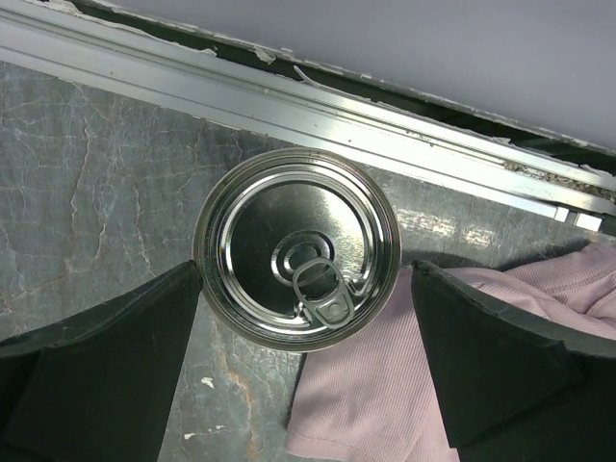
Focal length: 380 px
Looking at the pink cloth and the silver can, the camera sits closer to the silver can.
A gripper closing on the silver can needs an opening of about 8 centimetres.
